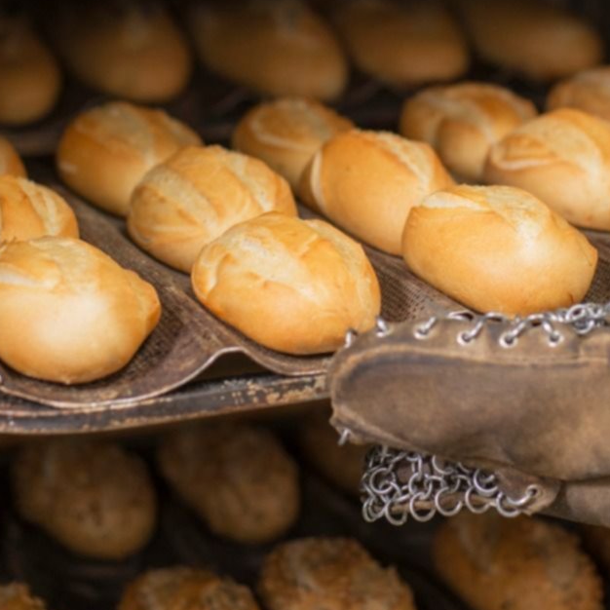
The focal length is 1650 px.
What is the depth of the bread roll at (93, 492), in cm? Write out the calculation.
Edge pixels: (14, 499), (156, 499)
Real size ≈ 20.0 cm
Size in the image = 156 − 14 = 142 px
Distance = focal length × real size / size in the image = 1650 × 20.0 / 142 = 232.4 cm
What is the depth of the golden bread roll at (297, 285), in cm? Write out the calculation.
Edge pixels: (191, 284), (379, 284)
Real size ≈ 19.3 cm
Size in the image = 379 − 191 = 188 px
Distance = focal length × real size / size in the image = 1650 × 19.3 / 188 = 169.4 cm
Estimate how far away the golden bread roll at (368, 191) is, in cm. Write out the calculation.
Edge pixels: (303, 177), (402, 252)
Real size ≈ 15.1 cm
Size in the image = √((402 − 303)² + (252 − 177)²) = 124 px
Distance = focal length × real size / size in the image = 1650 × 15.1 / 124 = 200.9 cm
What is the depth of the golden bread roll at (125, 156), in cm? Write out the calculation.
Edge pixels: (73, 191), (160, 110)
Real size ≈ 15.5 cm
Size in the image = √((160 − 73)² + (191 − 110)²) = 119 px
Distance = focal length × real size / size in the image = 1650 × 15.5 / 119 = 214.9 cm
